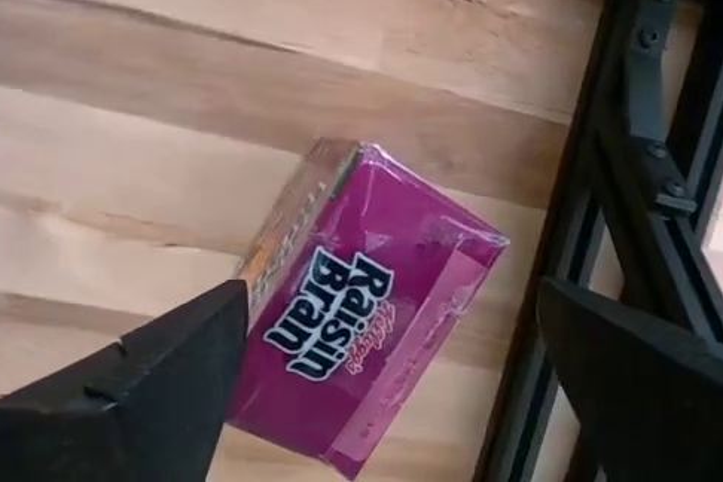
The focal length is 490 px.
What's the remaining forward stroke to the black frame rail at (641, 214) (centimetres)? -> 8
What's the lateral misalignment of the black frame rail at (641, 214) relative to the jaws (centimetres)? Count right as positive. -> 10
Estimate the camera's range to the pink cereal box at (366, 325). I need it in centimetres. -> 10
